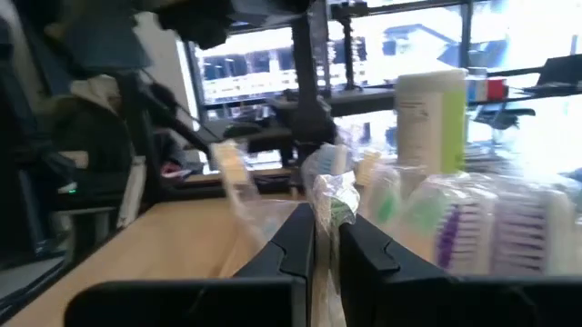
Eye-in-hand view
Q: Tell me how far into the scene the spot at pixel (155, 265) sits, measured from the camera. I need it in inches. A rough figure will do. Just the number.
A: 16
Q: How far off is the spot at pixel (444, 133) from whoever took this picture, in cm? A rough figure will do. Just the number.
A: 45
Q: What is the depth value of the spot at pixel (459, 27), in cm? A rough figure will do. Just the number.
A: 302
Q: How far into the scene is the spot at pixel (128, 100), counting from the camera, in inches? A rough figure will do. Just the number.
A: 23
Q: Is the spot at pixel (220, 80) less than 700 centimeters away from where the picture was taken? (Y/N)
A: Y
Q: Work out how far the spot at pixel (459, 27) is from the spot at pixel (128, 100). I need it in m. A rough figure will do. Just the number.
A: 3.42
